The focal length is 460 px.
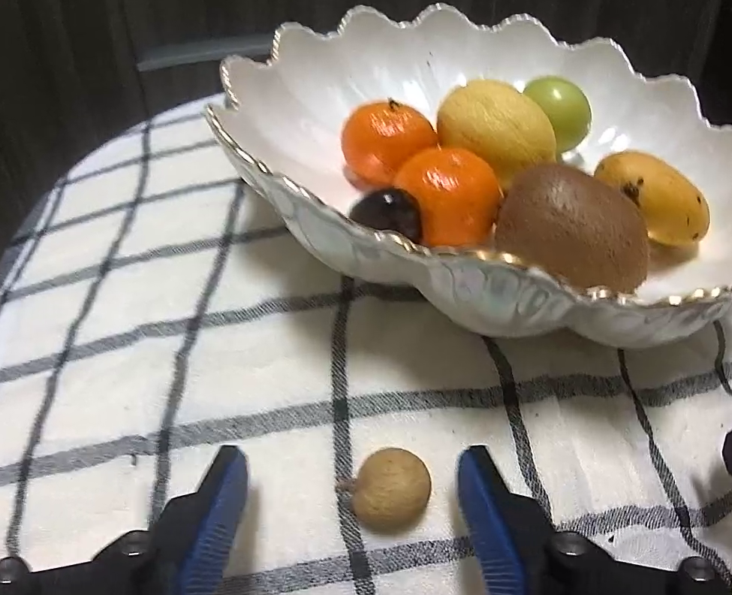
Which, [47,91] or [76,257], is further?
[47,91]

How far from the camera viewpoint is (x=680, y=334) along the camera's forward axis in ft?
0.413

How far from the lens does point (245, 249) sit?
20.9 cm

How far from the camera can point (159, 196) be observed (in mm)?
242

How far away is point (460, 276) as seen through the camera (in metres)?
0.115

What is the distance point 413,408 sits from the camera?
154 millimetres

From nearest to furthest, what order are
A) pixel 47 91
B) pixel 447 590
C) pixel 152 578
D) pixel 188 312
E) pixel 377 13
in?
1. pixel 152 578
2. pixel 447 590
3. pixel 188 312
4. pixel 377 13
5. pixel 47 91

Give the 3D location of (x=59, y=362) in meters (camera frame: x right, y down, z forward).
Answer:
(-0.128, 0.025, 0.161)

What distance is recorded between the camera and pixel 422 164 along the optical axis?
0.598ft

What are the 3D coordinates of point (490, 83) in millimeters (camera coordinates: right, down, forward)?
(61, -105, 204)

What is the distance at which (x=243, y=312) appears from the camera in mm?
182

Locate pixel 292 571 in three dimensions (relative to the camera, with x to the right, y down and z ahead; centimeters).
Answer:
(-2.1, 7.8, 11.4)

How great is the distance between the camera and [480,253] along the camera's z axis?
0.345 ft

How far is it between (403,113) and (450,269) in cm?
12.8

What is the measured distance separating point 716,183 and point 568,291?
0.189 meters

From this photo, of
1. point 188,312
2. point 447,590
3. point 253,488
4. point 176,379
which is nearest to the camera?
point 447,590

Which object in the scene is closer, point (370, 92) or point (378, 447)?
point (378, 447)

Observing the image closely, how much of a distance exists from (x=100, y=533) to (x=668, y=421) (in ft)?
0.687

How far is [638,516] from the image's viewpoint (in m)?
0.124

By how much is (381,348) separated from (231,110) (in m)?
0.119

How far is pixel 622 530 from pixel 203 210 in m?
0.235

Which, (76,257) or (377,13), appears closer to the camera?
(76,257)

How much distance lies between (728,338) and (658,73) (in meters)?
0.747
